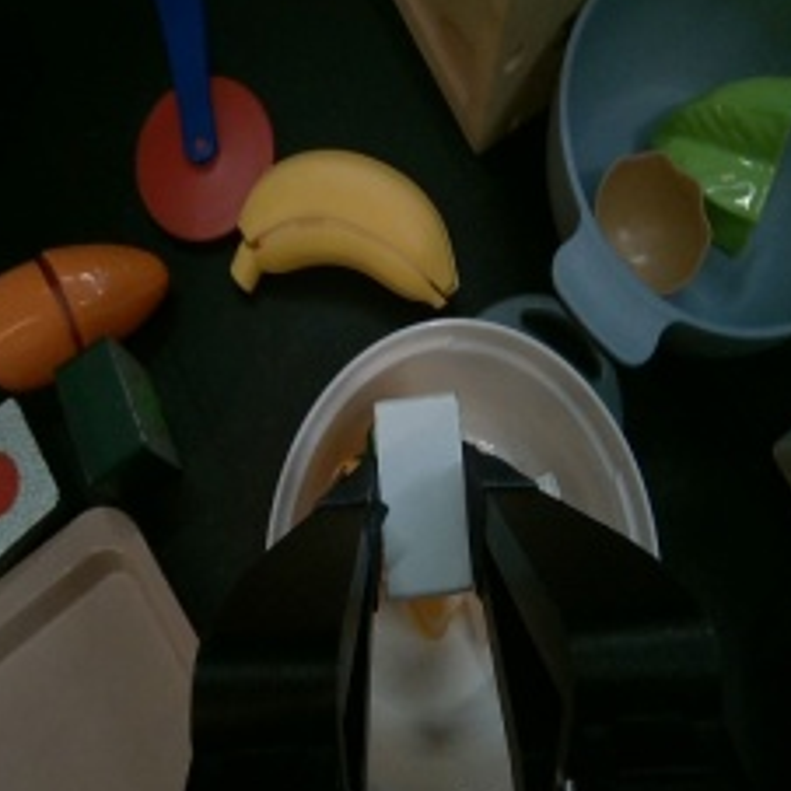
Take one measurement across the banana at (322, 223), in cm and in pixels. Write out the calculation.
Physical size ≈ 8.6 cm
Edges: (239, 217), (445, 233)
Size in the image = √((445 − 239)² + (233 − 217)²) = 207 px
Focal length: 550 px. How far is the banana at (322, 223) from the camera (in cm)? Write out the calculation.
Distance = focal length × physical size / size in the image = 550 × 8.6 / 207 = 22.9 cm
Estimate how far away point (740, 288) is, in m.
0.238
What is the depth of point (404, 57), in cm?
26.7
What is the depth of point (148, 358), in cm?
24.0
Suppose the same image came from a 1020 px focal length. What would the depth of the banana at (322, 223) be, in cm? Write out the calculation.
Distance = focal length × physical size / size in the image = 1020 × 8.6 / 207 = 42.4 cm
